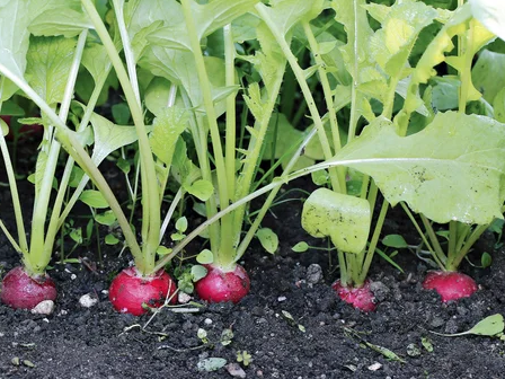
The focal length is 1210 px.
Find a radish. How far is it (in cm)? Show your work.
Position in the image: (140, 291)
Endpoints: (108, 294), (175, 285)
Span in the image = sqrt((175 - 108)**2 + (294 - 285)**2) = 68 px
Physical span ~ 3.1 cm
Depth = focal length * physical span / span in the image = 1210 * 3.1 / 68 = 55.2 cm
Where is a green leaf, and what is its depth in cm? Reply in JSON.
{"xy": [441, 166], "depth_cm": 51.2}
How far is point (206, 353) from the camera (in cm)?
53.0
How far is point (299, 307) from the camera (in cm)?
56.4
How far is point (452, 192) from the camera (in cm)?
50.6
